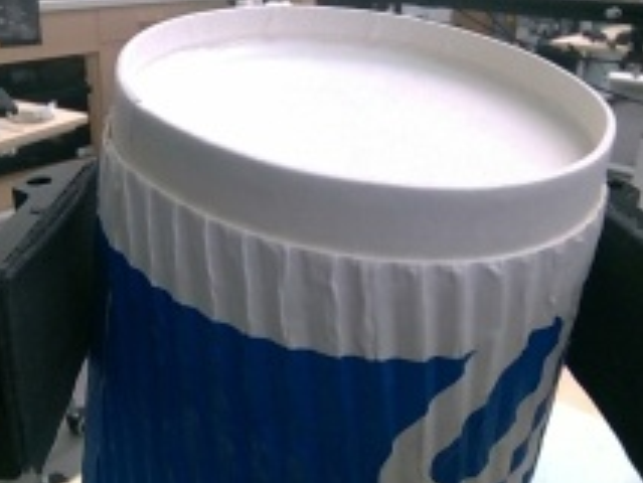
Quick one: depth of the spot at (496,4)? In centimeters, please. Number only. 127
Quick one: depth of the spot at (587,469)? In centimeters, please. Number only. 65
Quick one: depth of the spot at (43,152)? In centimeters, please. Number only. 267
